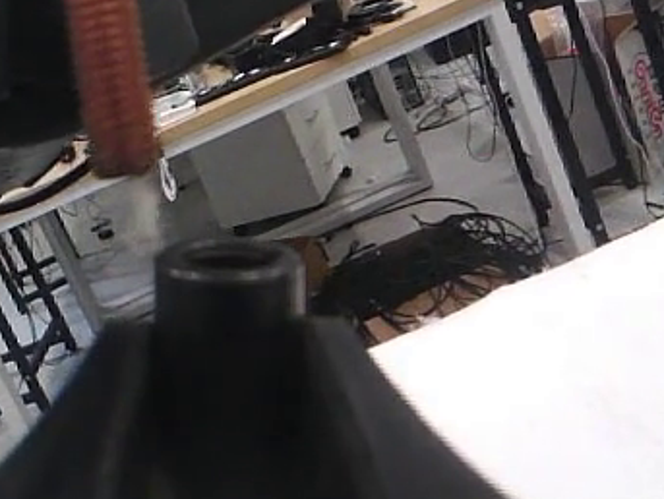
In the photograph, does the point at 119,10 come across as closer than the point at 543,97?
Yes

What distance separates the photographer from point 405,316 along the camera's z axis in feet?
6.409

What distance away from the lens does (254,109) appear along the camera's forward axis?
1.719 metres

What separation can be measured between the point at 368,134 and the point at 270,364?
3.585 m

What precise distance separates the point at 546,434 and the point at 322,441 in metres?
0.485

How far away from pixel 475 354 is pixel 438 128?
9.272ft

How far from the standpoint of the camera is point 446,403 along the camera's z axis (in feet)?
2.041

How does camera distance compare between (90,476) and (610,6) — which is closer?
(90,476)

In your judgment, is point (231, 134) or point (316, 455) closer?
point (316, 455)

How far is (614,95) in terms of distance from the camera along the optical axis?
235.7 centimetres

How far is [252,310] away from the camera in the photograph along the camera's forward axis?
0.110 metres

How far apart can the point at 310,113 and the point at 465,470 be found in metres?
3.221

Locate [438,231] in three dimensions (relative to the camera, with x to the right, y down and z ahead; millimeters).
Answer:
(233, -43, 2146)

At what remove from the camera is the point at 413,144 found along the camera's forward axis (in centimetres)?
309.6

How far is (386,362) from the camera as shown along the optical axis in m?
0.691

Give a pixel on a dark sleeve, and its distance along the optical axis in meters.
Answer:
[227,368], 0.110 meters

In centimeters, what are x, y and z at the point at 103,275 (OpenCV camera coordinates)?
(-81.5, 9.8, 336.5)

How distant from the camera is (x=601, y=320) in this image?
0.641 m
